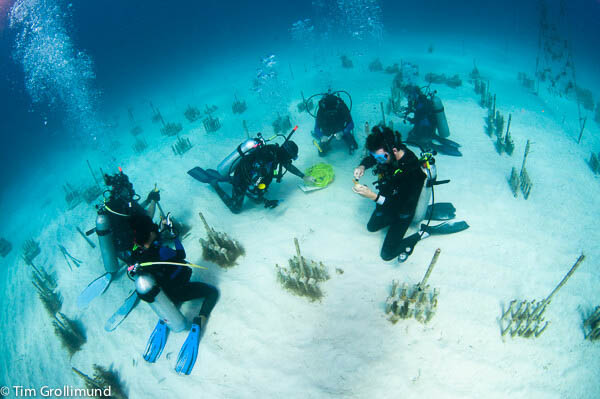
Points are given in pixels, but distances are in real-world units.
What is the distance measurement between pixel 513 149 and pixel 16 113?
86678mm

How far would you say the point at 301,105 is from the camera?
11.3 m

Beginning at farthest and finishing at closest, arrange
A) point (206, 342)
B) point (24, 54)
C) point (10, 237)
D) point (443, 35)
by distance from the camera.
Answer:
point (443, 35), point (24, 54), point (10, 237), point (206, 342)

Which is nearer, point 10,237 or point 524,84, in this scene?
point 10,237

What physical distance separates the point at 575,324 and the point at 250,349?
16.5 ft

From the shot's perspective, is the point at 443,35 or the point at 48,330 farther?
the point at 443,35

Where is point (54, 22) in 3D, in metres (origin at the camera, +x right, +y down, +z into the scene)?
(-22.29, -16.07, 21.58)

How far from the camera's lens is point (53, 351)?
5.15 metres

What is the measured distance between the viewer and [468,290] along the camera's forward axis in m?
4.05

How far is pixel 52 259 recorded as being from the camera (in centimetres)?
757

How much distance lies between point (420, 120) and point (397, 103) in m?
2.84

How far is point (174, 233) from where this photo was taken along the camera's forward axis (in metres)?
4.01

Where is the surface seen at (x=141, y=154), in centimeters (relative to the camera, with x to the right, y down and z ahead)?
(-785, -223, 1177)

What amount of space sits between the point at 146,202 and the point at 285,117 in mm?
6811

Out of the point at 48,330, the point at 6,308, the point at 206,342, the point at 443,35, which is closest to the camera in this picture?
the point at 206,342

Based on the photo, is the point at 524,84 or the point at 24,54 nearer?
the point at 524,84

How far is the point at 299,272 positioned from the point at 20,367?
665 centimetres

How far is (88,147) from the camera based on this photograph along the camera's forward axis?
2078 cm

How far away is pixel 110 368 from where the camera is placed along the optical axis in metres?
4.32

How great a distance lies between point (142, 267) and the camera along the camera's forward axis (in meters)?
3.30

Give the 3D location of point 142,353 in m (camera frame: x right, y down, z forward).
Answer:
(-2.83, 2.76, 4.27)

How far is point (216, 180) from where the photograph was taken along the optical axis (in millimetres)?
6598

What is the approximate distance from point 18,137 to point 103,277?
5530 cm
